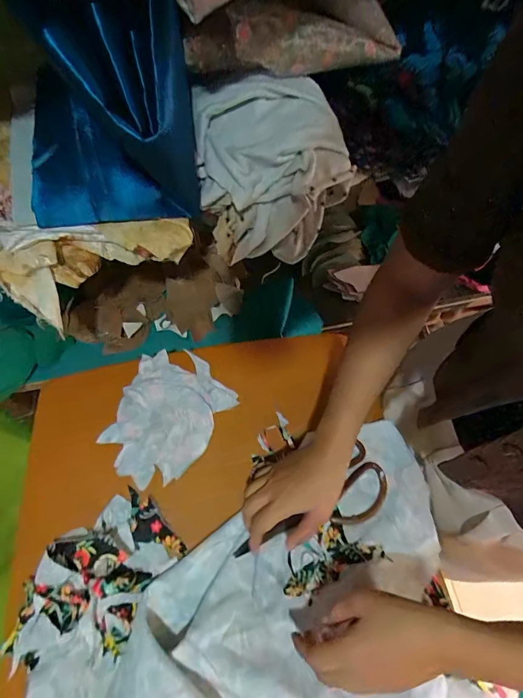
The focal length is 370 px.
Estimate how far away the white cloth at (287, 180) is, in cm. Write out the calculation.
Edges: (286, 77), (286, 264)
Real size ≈ 23.6 cm
Size in pixels = 264 - 77 = 187 px
Distance = focal length · real size / size in pixels = 370 · 23.6 / 187 = 46.7 cm
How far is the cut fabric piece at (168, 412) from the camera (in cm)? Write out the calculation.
Edges: (202, 359), (120, 476)
Real size ≈ 19.7 cm
Size in pixels = √((202 - 120)² + (476 - 359)²) = 143 px
Distance = focal length · real size / size in pixels = 370 · 19.7 / 143 = 51.0 cm
